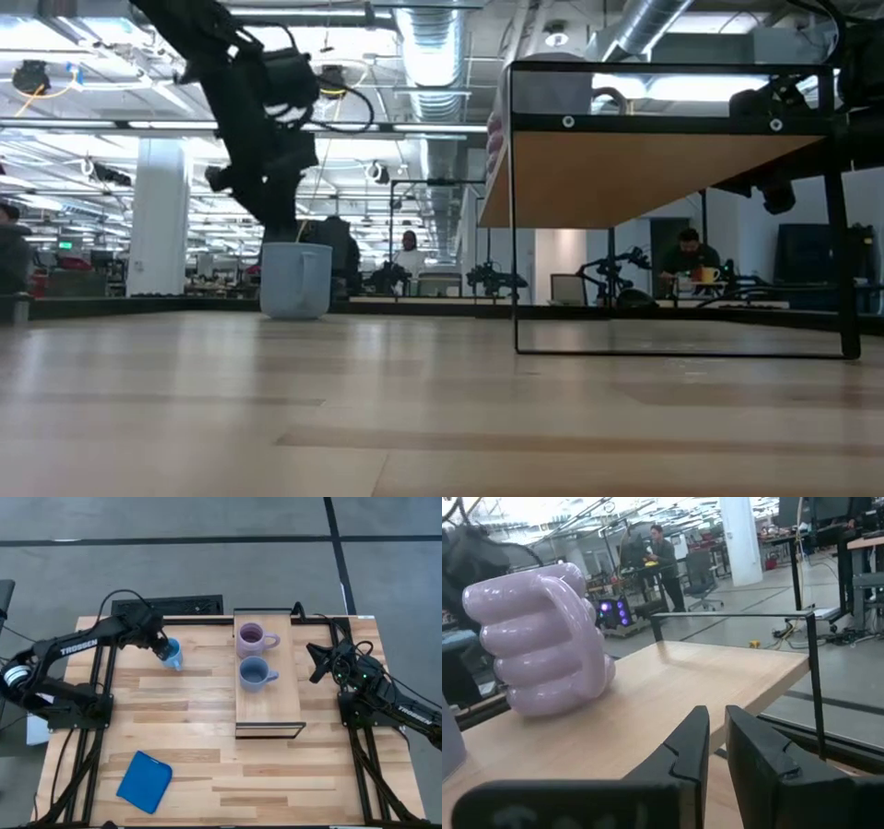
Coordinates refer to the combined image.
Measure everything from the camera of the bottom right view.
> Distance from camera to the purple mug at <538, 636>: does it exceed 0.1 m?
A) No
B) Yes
B
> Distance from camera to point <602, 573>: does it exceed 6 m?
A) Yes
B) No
B
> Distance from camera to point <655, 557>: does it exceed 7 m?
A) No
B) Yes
A
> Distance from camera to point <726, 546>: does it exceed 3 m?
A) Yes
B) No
A
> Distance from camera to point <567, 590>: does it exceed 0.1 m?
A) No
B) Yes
B
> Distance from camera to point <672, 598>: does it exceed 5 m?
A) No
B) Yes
A
